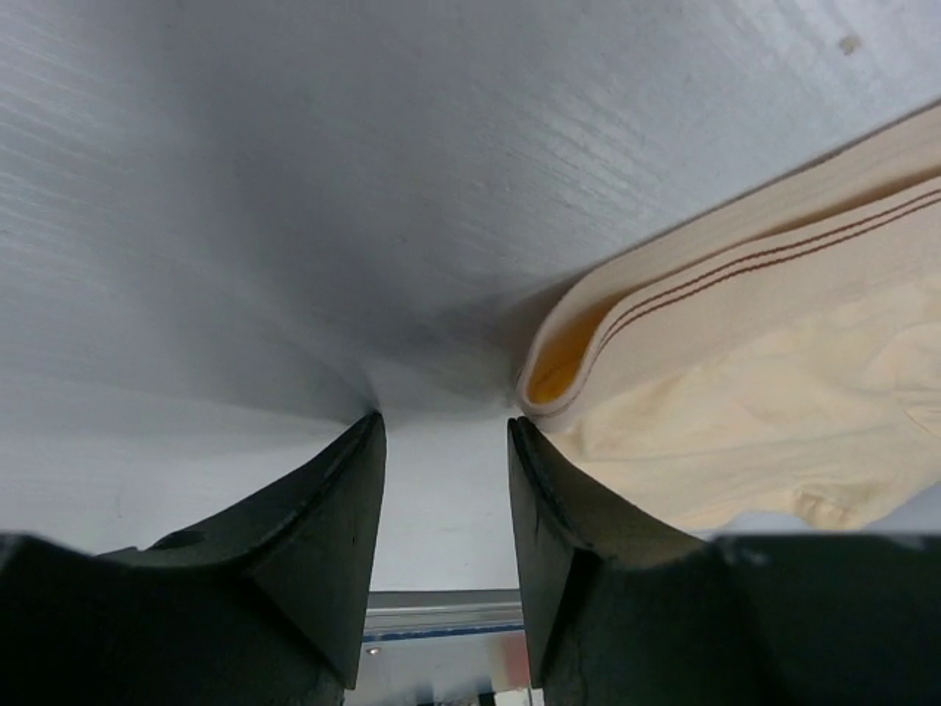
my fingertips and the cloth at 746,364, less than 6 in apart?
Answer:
yes
